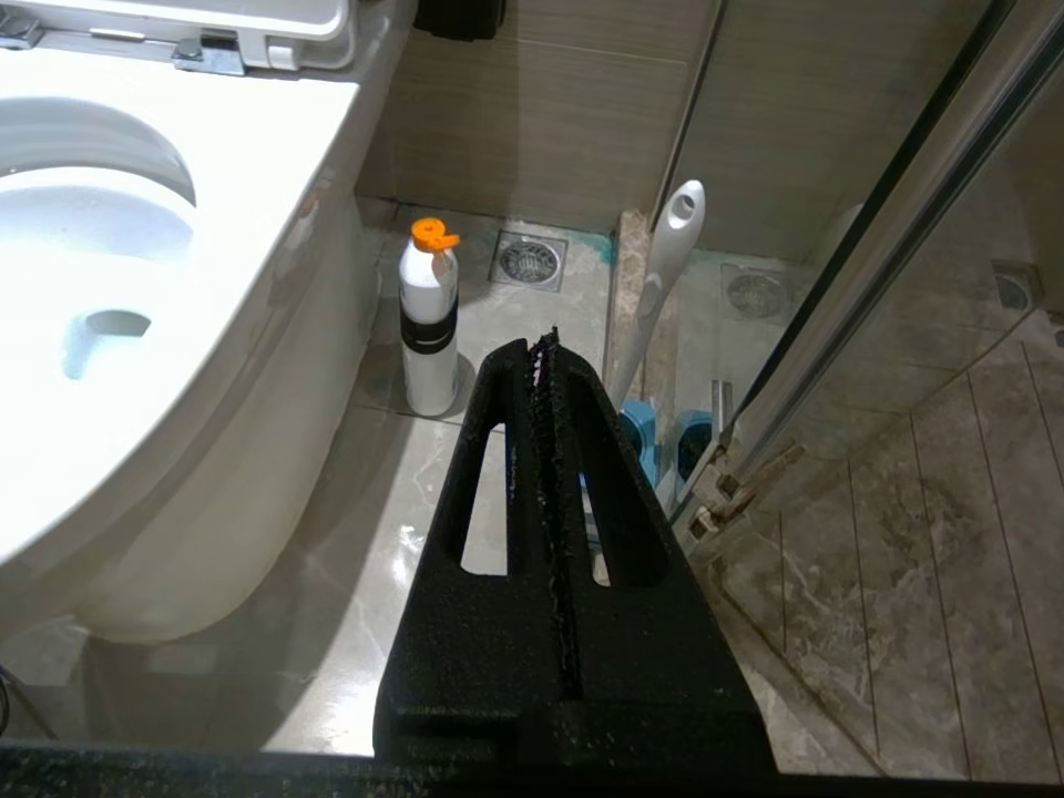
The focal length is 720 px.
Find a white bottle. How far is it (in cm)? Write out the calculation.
Position in the image: (428, 320)
Opposite edges: (399, 319), (456, 316)
Size in the image = √((456 − 399)² + (319 − 316)²) = 57 px
Actual size ≈ 5.5 cm
Distance = focal length × actual size / size in the image = 720 × 5.5 / 57 = 69.5 cm
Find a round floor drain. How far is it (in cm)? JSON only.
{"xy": [533, 258], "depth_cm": 94.4}
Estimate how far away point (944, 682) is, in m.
0.663
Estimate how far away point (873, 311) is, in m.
0.294
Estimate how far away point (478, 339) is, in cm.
87.5
